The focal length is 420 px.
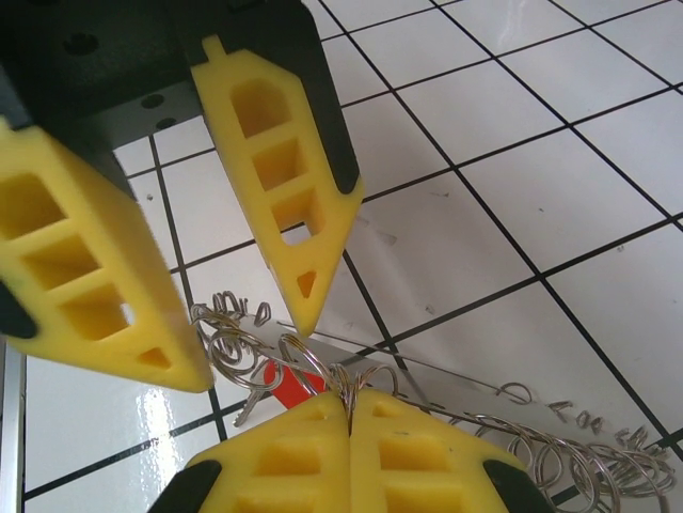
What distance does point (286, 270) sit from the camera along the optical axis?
0.093m

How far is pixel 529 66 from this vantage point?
358mm

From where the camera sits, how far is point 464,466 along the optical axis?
61 mm

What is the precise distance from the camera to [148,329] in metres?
0.086

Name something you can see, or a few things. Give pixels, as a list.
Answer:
- keyring [312,361]
- red-headed key [280,387]

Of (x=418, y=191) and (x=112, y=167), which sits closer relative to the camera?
(x=112, y=167)

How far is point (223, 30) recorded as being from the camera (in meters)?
0.080

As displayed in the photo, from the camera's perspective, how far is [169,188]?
1.016ft

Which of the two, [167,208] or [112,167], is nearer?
[112,167]

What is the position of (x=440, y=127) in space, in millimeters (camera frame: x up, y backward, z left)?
(103, -325, -77)

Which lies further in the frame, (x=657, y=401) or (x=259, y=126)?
(x=657, y=401)

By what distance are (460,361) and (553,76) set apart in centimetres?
26.8

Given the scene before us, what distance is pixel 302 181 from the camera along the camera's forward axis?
3.54 inches

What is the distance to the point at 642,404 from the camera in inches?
8.22

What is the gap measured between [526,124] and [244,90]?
0.295 m

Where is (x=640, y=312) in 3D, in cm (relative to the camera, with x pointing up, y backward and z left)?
(-2.9, -23.4, -16.8)

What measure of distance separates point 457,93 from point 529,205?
12.5 cm

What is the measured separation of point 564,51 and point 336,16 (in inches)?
8.56
